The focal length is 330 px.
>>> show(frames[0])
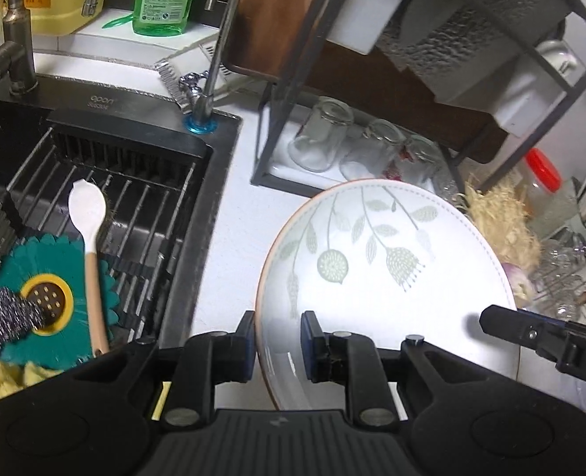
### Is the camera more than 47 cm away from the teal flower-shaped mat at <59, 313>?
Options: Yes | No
No

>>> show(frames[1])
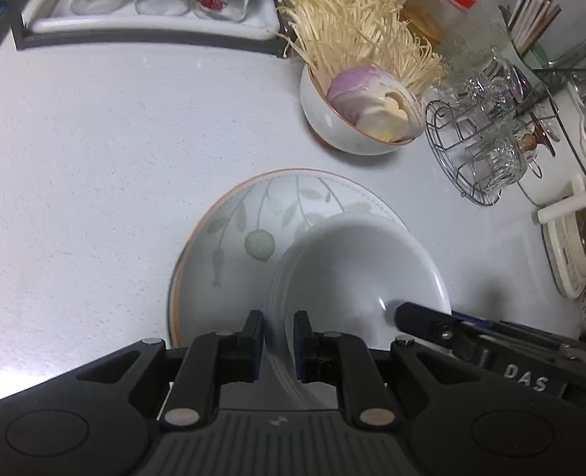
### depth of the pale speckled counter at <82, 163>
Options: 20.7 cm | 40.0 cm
20.7 cm

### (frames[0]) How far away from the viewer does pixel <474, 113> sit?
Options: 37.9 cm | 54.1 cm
37.9 cm

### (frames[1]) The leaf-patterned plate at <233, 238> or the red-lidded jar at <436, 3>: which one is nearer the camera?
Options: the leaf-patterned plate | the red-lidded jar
the leaf-patterned plate

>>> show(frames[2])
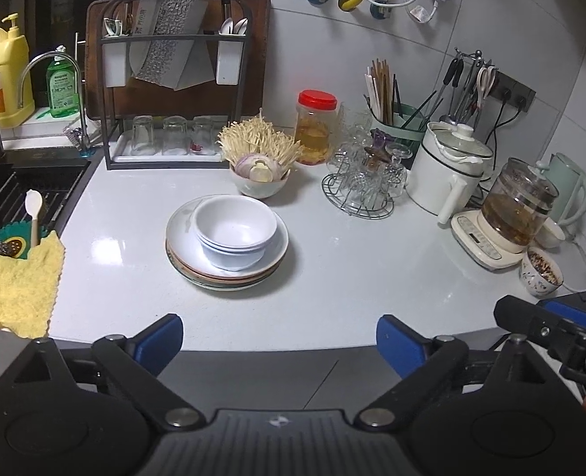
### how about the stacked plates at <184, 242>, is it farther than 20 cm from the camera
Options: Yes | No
Yes

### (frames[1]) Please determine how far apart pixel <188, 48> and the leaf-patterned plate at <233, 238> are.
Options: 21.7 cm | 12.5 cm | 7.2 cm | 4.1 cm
21.7 cm

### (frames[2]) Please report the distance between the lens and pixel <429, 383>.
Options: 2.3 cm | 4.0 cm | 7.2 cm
7.2 cm

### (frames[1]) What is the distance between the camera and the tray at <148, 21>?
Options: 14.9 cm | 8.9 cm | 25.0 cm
25.0 cm

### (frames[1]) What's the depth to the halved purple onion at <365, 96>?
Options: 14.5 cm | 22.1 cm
22.1 cm

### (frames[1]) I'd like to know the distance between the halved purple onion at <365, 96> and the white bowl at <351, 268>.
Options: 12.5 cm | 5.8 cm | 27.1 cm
12.5 cm

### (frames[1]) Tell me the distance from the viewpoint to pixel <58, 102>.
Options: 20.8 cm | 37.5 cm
20.8 cm

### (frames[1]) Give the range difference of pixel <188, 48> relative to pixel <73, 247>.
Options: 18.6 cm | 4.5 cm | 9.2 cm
9.2 cm

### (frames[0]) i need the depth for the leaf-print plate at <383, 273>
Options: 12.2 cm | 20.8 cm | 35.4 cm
20.8 cm

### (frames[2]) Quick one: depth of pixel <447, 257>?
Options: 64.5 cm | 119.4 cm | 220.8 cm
64.5 cm

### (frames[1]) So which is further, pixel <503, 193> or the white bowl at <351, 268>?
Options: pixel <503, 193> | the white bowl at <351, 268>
pixel <503, 193>

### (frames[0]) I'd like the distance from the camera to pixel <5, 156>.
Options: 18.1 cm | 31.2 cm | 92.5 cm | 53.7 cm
31.2 cm

